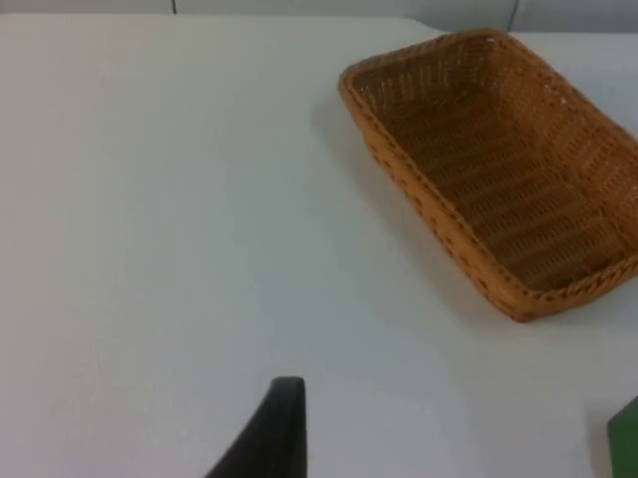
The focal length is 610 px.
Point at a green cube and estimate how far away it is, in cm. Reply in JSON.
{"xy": [623, 425], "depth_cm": 41.5}
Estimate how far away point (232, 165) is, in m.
0.564
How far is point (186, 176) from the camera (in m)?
0.552
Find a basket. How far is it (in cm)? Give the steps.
Pixel: (519, 174)
Edge pixels: (425, 222), (584, 99)
Apparent size = sqrt((584 - 425)^2 + (222 - 99)^2) = 201 px
Physical size ≈ 18.2 cm
Depth = focal length * physical size / apparent size = 610 * 18.2 / 201 = 55.2 cm
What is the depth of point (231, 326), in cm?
46.5
